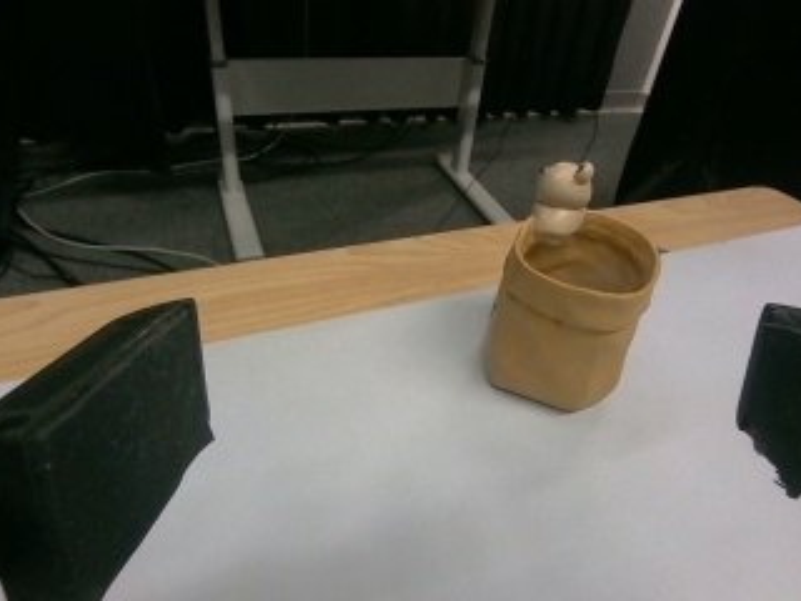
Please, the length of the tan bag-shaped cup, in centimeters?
It measures roughly 10.1cm.
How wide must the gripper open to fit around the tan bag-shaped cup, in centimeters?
Somewhere near 6.4cm.
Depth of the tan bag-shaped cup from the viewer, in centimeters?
I'd estimate 24.7cm.
